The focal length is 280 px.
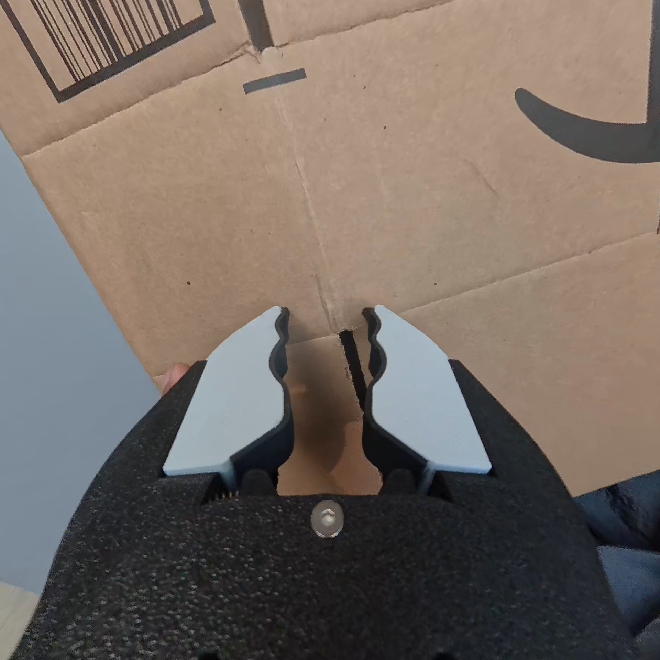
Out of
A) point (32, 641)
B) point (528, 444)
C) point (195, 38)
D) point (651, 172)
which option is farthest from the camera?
point (651, 172)

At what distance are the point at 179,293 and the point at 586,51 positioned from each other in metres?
0.217

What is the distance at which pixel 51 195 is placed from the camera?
13.2 cm

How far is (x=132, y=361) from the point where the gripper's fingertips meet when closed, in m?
0.130

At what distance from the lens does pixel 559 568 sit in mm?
47

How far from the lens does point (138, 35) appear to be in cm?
11.2

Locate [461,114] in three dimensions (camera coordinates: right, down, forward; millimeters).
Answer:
(59, -96, 124)

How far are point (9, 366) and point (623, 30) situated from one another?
1.141 ft

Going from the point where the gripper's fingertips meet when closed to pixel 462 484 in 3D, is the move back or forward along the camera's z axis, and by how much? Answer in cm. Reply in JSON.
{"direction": "back", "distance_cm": 8.5}

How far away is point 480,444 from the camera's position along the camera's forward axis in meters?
0.066

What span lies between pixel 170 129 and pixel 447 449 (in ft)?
0.535

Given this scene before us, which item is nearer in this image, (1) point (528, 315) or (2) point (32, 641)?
(2) point (32, 641)

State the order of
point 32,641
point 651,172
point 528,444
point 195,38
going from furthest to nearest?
point 651,172 → point 195,38 → point 528,444 → point 32,641

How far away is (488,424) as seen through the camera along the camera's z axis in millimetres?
71

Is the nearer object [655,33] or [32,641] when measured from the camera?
[32,641]

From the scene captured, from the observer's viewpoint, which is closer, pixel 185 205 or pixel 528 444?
pixel 528 444

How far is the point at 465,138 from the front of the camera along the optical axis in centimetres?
12.7

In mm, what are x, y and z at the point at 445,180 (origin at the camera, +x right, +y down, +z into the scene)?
(55, -71, 132)

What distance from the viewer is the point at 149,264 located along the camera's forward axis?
142mm

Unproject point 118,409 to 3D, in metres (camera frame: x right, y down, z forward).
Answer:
(-0.138, 0.051, 0.180)

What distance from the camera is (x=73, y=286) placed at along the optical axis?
0.157 meters

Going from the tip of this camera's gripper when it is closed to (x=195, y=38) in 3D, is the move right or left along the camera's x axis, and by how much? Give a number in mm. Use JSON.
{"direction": "left", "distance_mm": 54}

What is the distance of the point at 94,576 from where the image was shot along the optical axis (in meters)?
0.046

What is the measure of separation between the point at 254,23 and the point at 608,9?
0.482 feet

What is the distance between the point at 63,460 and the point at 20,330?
0.089 m

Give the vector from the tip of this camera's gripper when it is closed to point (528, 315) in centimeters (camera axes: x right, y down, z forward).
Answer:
(11.4, 0.1, 1.5)
